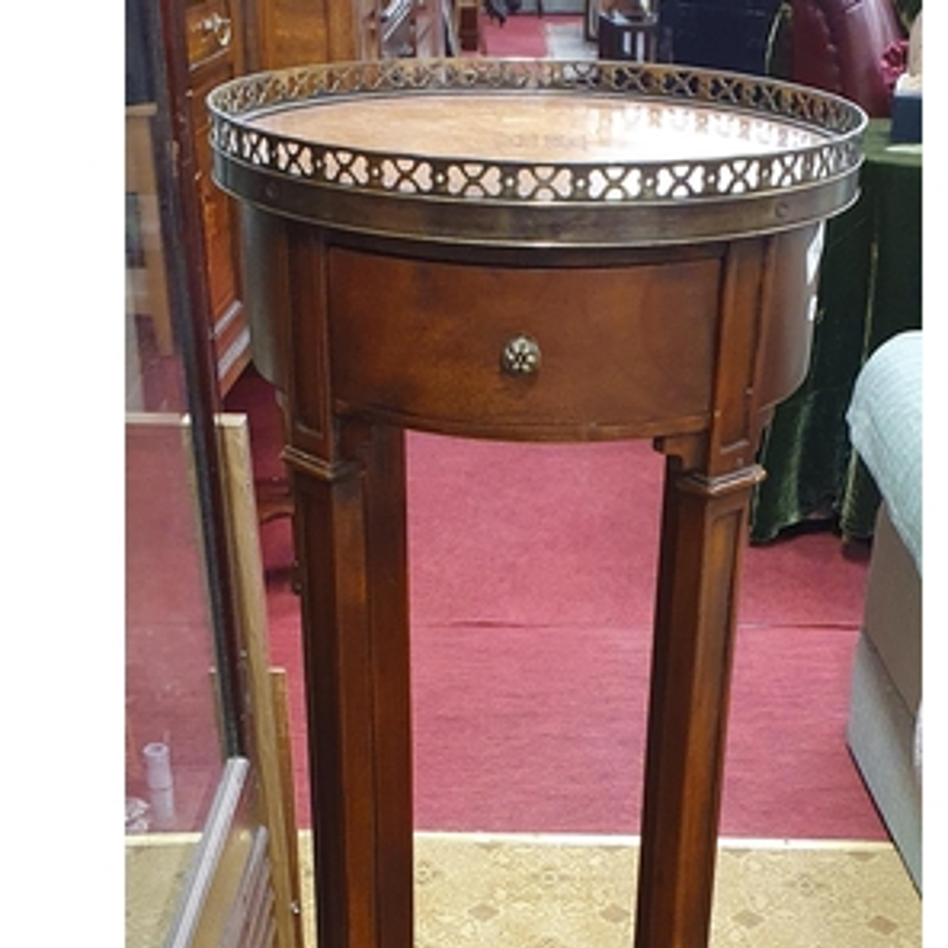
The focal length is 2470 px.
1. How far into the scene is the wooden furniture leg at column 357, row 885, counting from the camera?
1.38 m.
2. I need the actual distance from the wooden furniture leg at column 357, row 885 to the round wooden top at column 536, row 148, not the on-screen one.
0.41 m.
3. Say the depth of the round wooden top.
1.29 m.
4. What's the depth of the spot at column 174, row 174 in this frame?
1.73 m.
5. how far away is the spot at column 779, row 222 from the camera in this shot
1.20 m.
